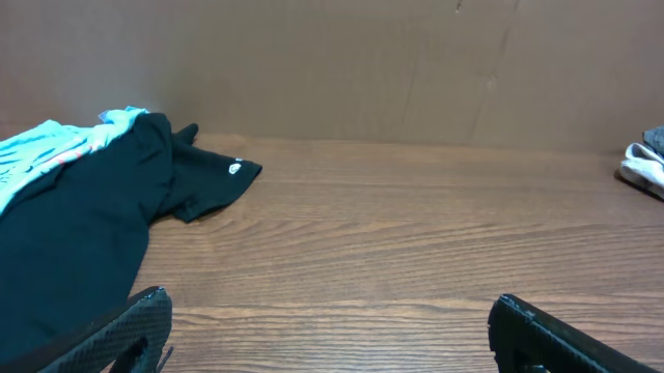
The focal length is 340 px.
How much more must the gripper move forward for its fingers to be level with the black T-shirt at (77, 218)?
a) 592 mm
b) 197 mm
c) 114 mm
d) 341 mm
b

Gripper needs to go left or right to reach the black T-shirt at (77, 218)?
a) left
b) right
a

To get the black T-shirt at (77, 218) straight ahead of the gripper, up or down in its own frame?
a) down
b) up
a

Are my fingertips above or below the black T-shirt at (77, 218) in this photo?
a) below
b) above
a

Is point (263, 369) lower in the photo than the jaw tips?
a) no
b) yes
b

